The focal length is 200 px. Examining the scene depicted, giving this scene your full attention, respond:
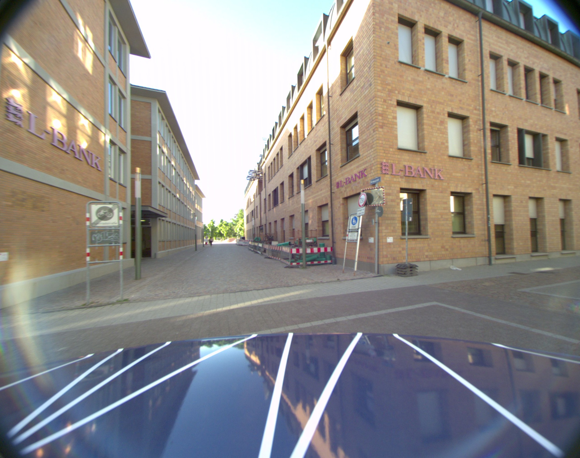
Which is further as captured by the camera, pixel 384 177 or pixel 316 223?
pixel 316 223

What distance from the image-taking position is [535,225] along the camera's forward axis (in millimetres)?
11973

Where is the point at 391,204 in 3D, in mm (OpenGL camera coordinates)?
(4013, 1074, -8190)

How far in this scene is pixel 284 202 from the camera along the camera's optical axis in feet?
67.2

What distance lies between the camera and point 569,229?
12.7m

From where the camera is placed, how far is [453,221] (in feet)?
33.3

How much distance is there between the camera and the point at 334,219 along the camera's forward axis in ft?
37.1

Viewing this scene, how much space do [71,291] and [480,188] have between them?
17599mm

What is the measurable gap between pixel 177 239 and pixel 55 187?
718 inches

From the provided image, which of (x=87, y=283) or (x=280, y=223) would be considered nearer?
(x=87, y=283)

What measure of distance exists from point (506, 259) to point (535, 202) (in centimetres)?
484

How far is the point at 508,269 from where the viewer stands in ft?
30.6

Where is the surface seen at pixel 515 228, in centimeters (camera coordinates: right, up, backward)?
(1185, 14, -1077)

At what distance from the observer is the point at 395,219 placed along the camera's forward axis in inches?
326

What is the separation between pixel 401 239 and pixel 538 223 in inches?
416

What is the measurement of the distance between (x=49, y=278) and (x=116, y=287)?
5.75 ft

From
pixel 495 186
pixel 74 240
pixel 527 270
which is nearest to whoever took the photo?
pixel 74 240

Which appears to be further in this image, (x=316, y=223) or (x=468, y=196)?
(x=316, y=223)

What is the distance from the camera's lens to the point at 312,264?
10868 millimetres

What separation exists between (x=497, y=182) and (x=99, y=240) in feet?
63.9

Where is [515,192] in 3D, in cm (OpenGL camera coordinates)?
(1194, 204, -1086)

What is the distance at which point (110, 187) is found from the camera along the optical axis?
1023 centimetres

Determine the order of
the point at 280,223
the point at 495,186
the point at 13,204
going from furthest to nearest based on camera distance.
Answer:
1. the point at 280,223
2. the point at 495,186
3. the point at 13,204
